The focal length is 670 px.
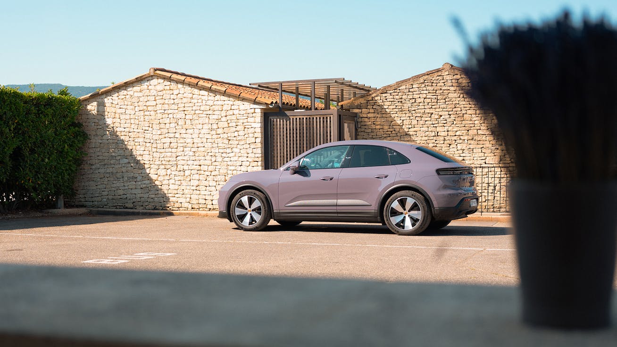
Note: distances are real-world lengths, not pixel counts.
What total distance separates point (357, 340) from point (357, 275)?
4.70 meters

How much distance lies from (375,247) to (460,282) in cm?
316

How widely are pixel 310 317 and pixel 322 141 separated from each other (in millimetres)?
14037

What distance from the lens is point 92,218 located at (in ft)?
53.6

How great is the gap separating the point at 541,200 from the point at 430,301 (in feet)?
2.11

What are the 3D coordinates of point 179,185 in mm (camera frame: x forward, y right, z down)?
(17438, -3354, 312)

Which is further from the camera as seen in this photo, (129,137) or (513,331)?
(129,137)

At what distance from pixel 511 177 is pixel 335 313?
849 millimetres

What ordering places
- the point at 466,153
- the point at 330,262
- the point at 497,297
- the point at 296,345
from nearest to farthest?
the point at 296,345 → the point at 497,297 → the point at 330,262 → the point at 466,153

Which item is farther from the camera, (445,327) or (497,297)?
(497,297)

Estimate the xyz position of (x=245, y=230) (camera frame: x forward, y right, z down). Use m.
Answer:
(12.30, -1.14, 1.05)

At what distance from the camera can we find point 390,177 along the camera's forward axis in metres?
11.2

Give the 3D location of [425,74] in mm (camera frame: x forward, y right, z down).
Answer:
(17375, 3026, -2563)

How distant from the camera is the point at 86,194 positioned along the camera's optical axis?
18578mm

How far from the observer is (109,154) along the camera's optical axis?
60.1ft

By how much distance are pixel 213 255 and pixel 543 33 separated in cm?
686

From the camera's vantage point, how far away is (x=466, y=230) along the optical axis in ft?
39.9

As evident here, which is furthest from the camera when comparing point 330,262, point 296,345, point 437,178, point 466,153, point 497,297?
point 466,153

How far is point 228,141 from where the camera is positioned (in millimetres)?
16875

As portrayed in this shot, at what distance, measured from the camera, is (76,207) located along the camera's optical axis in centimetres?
1866

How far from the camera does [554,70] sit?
7.30 feet

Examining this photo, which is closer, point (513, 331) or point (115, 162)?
point (513, 331)

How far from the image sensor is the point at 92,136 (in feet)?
60.8
